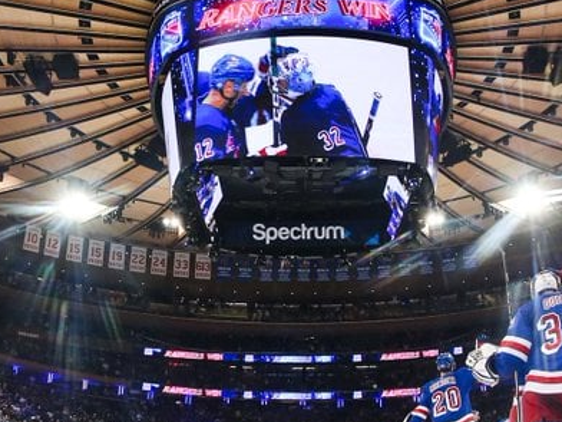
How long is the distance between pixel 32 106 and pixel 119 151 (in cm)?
254

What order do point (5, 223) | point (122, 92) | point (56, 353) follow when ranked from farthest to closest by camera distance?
point (56, 353) > point (5, 223) > point (122, 92)

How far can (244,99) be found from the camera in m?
12.2

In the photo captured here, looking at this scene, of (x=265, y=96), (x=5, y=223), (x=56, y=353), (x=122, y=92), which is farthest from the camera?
(x=56, y=353)

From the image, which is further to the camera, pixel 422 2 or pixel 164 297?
pixel 164 297

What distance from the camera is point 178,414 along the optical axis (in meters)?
41.2

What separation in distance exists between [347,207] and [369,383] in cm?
3131

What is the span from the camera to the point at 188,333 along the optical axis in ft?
136

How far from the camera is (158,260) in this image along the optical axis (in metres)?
36.3

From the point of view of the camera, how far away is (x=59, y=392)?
38638 millimetres

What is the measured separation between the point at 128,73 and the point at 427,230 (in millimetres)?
16282

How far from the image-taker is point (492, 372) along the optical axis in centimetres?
902

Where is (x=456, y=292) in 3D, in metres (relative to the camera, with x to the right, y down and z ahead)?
(7.84, 3.61, 40.40)

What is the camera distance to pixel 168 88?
530 inches

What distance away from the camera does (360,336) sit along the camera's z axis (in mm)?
42717

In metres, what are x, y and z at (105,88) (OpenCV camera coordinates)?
(-3.36, -2.34, 17.05)

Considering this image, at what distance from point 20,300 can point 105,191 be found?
15.8 m

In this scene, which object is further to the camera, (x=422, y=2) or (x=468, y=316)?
(x=468, y=316)

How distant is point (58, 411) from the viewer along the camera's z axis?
37.7 meters

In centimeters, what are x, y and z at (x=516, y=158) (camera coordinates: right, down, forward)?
(535, -119, 2046)

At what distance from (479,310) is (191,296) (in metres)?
12.6

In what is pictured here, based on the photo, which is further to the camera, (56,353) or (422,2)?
(56,353)

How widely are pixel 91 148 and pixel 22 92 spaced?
315 centimetres
